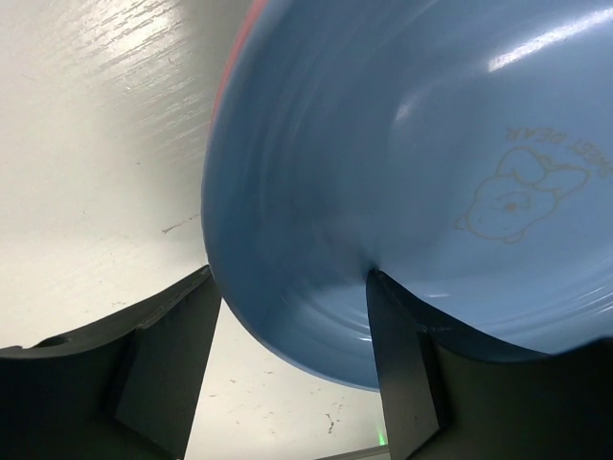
The side offset from the fingertips to the blue plate at (424, 141) works out to 4 cm to the right.
In camera coordinates, the blue plate at (424, 141) has a depth of 12 cm.
